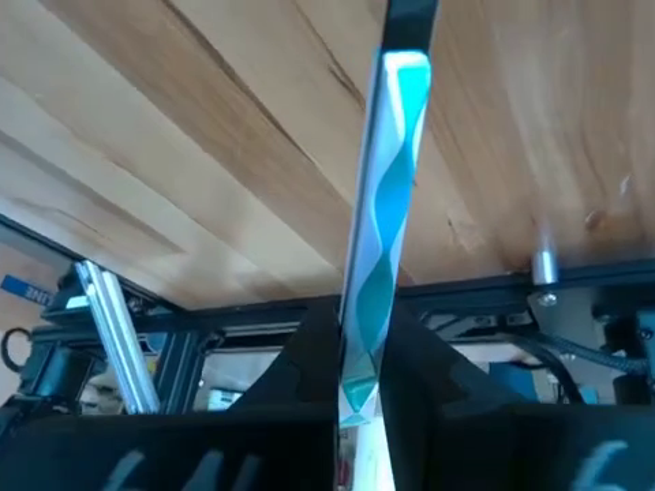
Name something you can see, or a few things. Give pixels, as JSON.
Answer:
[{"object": "blue-patterned utensil", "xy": [382, 232]}]

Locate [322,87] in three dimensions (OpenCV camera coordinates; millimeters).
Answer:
(-2, -59, 167)

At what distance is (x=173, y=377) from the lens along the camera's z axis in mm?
399

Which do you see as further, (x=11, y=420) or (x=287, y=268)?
(x=11, y=420)

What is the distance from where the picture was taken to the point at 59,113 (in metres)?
0.197

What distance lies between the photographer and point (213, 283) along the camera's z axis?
0.350 m

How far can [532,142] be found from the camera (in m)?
0.179

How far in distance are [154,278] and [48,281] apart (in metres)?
3.297

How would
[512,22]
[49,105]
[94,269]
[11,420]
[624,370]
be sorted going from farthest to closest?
[11,420]
[94,269]
[624,370]
[49,105]
[512,22]

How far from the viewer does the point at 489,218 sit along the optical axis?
229 millimetres

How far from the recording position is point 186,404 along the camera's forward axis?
39.3 centimetres

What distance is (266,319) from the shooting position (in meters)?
0.372

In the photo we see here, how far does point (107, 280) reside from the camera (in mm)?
363

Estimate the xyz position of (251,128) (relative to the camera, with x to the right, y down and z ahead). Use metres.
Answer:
(-0.033, -0.050, 0.191)

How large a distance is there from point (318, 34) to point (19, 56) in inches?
4.73

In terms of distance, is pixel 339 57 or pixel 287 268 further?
pixel 287 268

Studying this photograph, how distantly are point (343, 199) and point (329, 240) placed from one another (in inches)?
1.72

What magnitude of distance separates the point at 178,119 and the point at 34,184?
0.124 metres
